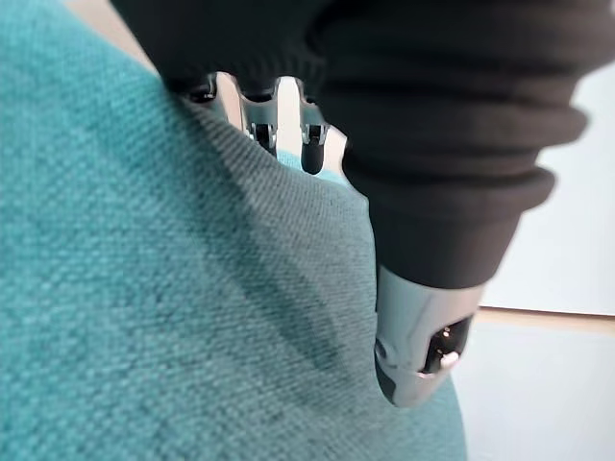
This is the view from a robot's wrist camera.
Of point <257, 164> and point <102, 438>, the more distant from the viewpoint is point <257, 164>.
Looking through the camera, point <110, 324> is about 7.0cm away.
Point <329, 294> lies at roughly 12.4cm from the camera.
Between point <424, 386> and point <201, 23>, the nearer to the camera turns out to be point <201, 23>.
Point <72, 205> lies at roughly 7.0cm from the camera.
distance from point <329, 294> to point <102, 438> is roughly 8.2cm
